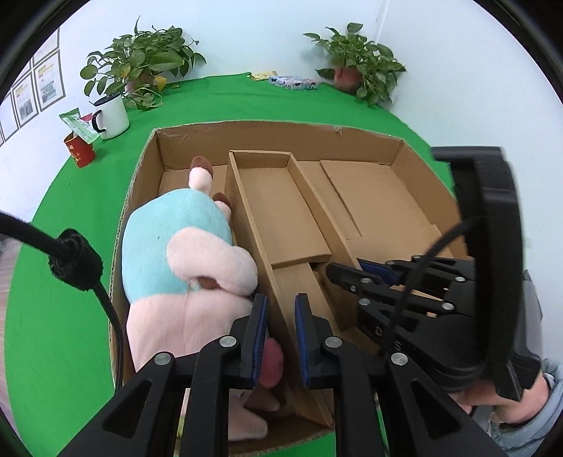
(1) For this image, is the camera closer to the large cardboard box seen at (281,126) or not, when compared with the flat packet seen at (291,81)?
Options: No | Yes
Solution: Yes
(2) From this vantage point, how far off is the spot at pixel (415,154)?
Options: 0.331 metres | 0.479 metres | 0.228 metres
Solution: 0.331 metres
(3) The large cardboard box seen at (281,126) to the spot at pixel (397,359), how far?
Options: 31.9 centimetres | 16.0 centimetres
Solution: 31.9 centimetres
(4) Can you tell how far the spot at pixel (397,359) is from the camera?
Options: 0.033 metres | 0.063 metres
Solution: 0.063 metres
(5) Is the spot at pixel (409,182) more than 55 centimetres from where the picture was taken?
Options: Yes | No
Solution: No
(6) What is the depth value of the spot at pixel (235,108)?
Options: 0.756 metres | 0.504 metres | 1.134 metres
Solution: 0.504 metres
